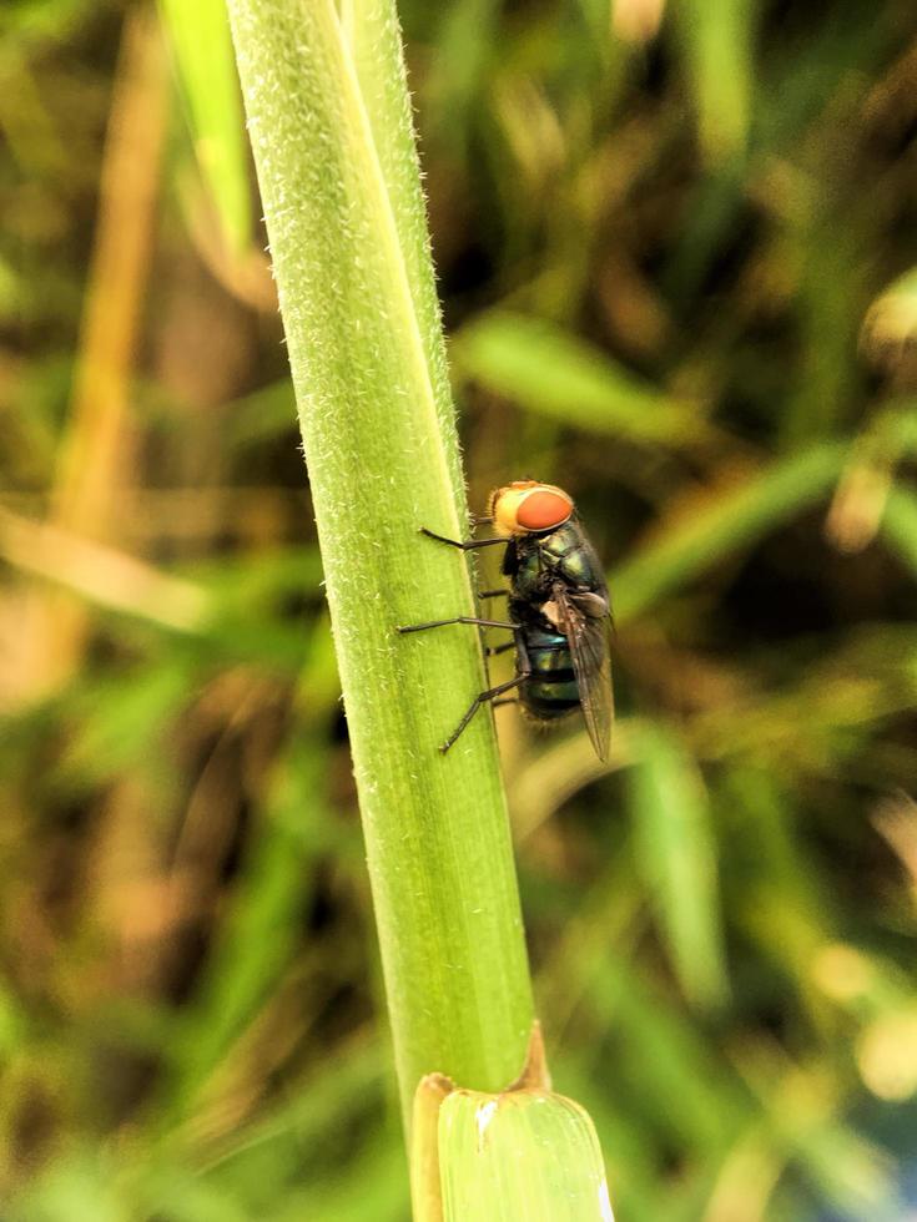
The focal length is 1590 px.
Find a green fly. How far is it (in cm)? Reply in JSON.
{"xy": [545, 612], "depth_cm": 5.5}
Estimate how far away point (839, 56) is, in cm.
7.4
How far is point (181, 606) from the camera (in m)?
0.078
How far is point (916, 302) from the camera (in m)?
0.062
